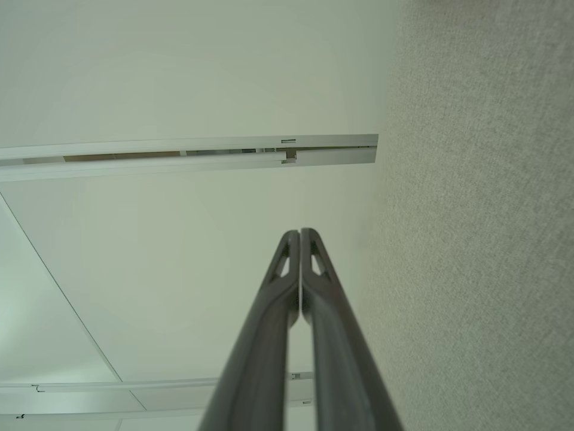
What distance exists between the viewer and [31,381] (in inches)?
46.56

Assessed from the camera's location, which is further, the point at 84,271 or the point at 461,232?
the point at 84,271

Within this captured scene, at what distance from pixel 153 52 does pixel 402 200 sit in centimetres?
59.6

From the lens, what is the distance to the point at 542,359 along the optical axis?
0.486 ft

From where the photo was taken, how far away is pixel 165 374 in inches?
46.68

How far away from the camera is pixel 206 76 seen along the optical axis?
63.8cm

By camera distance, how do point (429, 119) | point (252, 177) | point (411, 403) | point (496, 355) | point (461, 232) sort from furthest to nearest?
point (252, 177), point (411, 403), point (429, 119), point (461, 232), point (496, 355)

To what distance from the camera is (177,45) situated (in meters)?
0.605

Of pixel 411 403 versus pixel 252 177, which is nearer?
pixel 411 403

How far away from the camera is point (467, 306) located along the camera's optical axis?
0.675 feet

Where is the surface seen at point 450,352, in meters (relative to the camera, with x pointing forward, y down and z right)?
(0.228, 0.107, 0.128)

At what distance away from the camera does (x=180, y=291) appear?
950mm

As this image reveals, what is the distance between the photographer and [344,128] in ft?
2.310

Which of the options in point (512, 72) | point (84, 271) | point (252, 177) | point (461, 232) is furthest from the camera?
point (84, 271)

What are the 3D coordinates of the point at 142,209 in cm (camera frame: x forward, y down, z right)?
(79.1, -1.7, -38.2)

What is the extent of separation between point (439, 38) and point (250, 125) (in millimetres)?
513

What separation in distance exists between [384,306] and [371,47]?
526 mm

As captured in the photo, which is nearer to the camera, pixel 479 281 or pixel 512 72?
pixel 512 72

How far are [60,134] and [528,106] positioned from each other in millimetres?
862

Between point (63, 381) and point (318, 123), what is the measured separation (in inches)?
55.85

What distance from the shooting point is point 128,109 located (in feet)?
2.195

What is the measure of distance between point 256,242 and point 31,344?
945mm

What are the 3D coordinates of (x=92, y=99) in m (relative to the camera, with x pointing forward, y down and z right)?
(0.654, -0.257, -0.432)
